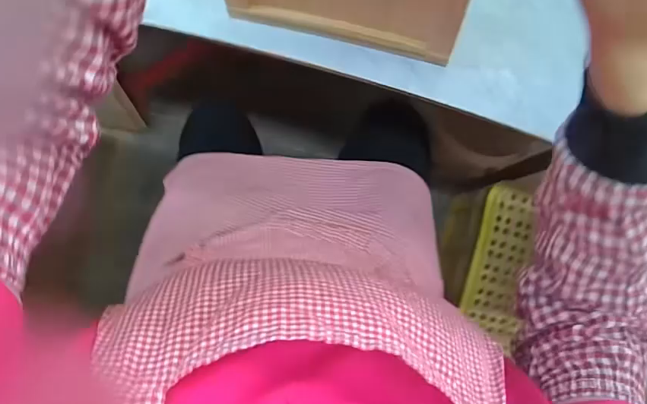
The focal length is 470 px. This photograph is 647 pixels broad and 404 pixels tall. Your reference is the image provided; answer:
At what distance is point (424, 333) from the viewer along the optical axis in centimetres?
23.4

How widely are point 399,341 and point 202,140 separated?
2.058ft

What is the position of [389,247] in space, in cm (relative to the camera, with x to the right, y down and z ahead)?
(8.1, 5.6, 56.9)

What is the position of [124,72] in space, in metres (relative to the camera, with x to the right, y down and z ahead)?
(-0.462, -0.302, 0.996)

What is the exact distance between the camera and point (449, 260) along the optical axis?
3.189ft

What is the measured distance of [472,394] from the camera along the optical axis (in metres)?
0.22

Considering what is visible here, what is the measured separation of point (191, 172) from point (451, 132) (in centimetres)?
43.6

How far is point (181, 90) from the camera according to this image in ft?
3.98

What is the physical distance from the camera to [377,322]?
21.6cm

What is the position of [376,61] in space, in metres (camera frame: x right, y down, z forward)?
(0.058, -0.144, 0.470)

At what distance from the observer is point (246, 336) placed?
193 mm

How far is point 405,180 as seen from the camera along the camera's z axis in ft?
2.10

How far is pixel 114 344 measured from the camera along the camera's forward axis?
20.2 centimetres

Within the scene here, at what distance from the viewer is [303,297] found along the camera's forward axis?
223mm

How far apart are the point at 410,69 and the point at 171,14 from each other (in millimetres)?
278
